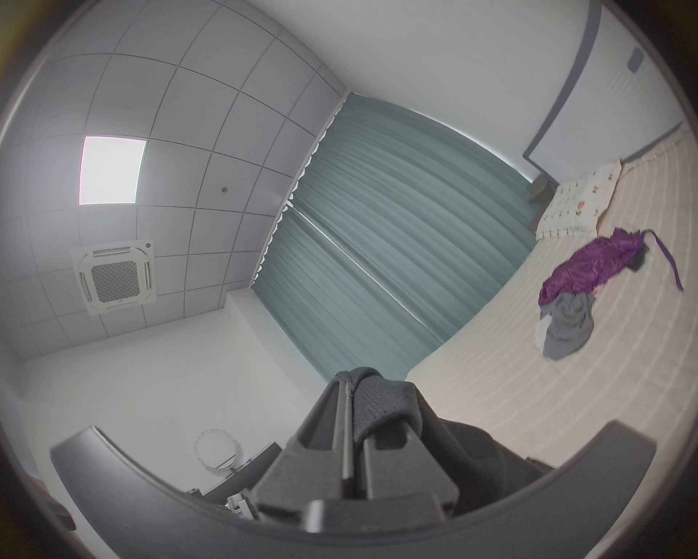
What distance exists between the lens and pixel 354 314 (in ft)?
7.125

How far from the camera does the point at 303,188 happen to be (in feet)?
7.542

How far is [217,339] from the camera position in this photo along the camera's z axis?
7.976ft

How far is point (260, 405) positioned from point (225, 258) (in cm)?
204.0

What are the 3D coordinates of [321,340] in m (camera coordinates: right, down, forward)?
(-0.366, 0.817, 2.481)

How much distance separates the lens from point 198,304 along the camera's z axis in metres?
2.401

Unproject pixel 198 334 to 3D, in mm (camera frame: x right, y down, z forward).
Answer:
(-2246, 818, 2297)

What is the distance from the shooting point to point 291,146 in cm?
188.8

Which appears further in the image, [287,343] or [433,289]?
[287,343]

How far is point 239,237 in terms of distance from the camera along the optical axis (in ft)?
7.481

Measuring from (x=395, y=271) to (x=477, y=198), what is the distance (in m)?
1.040

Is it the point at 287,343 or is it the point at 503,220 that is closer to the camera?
the point at 503,220

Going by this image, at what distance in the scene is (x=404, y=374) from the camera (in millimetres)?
1956

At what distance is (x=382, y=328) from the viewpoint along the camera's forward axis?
2022 mm

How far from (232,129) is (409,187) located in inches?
70.28

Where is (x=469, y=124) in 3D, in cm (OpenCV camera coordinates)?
(100.6, -129.1, 111.4)

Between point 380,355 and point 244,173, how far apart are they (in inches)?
100.07

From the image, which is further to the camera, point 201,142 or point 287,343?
point 287,343

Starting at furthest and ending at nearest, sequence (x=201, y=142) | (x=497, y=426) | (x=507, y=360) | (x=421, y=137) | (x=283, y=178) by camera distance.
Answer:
(x=283, y=178) > (x=421, y=137) > (x=201, y=142) > (x=507, y=360) > (x=497, y=426)

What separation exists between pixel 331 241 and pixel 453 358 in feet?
5.628

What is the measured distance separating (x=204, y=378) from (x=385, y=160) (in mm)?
3403

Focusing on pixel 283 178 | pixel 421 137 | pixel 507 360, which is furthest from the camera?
pixel 283 178

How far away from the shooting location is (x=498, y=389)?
1.656 feet
